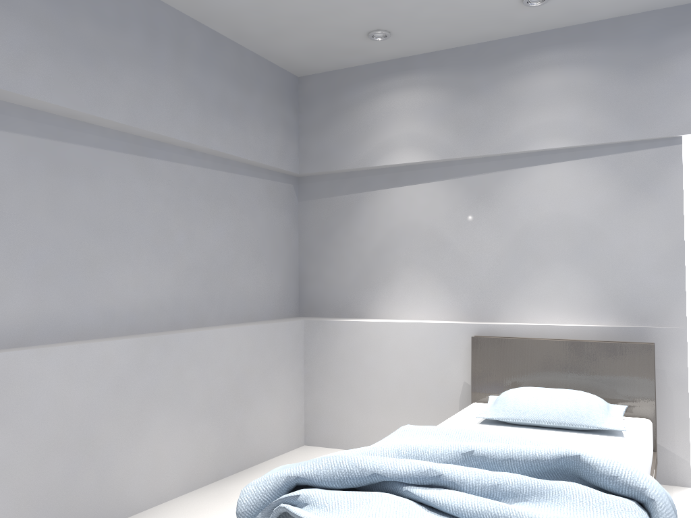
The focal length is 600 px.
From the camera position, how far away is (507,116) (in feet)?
12.7

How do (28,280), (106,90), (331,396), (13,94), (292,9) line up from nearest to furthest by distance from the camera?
(13,94) → (28,280) → (106,90) → (292,9) → (331,396)

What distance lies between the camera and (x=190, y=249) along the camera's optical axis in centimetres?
366

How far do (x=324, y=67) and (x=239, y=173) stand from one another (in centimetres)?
105

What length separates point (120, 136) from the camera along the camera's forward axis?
321 centimetres

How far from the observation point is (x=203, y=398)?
11.4 ft

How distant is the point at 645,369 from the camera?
330cm

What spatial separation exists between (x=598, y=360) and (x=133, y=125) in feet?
9.42

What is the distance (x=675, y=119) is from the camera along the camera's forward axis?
3.43m

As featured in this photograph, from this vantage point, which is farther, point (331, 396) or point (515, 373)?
point (331, 396)

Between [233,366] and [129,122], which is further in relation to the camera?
[233,366]

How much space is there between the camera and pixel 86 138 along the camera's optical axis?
3.03m

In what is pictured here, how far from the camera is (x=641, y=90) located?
11.5 feet

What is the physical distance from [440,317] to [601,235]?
3.80ft

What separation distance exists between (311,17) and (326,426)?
8.89 ft

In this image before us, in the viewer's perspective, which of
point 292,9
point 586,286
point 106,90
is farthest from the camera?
point 586,286

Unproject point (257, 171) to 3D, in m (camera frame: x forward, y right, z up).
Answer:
(4.26, -0.63, 0.62)

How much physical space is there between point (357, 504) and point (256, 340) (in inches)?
84.2

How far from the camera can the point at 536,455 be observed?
2.10 m

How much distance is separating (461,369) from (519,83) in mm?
1879

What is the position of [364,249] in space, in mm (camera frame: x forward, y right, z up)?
(4419, 137, 72)

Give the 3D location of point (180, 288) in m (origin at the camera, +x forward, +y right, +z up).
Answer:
(3.58, -0.99, -0.18)

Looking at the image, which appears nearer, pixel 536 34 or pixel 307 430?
pixel 536 34
